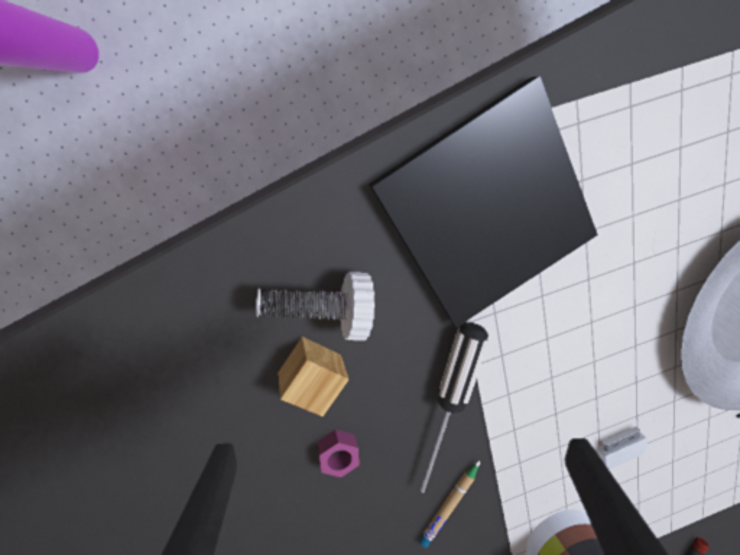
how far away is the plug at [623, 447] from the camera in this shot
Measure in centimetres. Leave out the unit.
37.3
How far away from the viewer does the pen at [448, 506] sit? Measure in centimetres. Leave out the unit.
35.8
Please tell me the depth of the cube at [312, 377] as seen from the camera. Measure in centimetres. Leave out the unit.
26.4
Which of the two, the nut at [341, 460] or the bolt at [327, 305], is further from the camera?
nut
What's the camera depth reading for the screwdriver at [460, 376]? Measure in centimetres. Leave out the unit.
29.7
